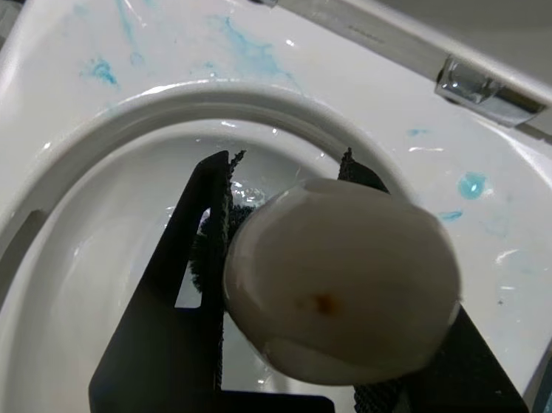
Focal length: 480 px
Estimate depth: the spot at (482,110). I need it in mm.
About 311 millimeters.
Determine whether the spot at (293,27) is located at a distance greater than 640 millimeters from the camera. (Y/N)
N.
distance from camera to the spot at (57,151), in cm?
It's 28.0 centimeters away.
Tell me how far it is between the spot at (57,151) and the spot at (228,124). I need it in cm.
It comes to 12.7 centimeters.
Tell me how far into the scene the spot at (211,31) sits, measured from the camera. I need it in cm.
The camera is 29.6 centimeters from the spot at (211,31).
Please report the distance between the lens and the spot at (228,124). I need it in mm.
Depth: 357 millimeters.
